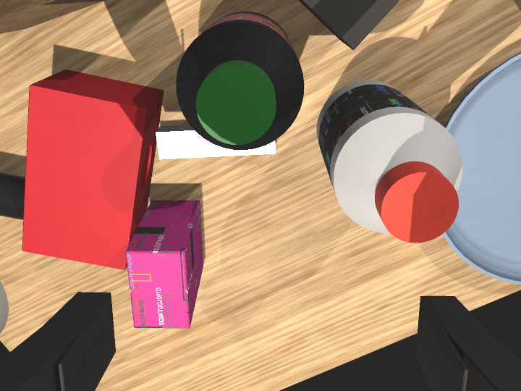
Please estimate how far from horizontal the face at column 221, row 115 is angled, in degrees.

0 degrees.

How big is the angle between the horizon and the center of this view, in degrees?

68 degrees.

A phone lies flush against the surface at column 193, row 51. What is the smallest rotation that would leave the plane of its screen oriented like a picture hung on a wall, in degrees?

34 degrees.

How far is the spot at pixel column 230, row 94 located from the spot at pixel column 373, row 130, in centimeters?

6.8cm.

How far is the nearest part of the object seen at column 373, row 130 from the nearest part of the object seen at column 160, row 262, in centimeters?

8.2cm.

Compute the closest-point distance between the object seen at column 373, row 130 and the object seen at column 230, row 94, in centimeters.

2.4cm.

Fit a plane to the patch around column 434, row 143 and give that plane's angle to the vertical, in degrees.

34 degrees.

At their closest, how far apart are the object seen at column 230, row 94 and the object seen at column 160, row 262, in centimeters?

6.2cm.

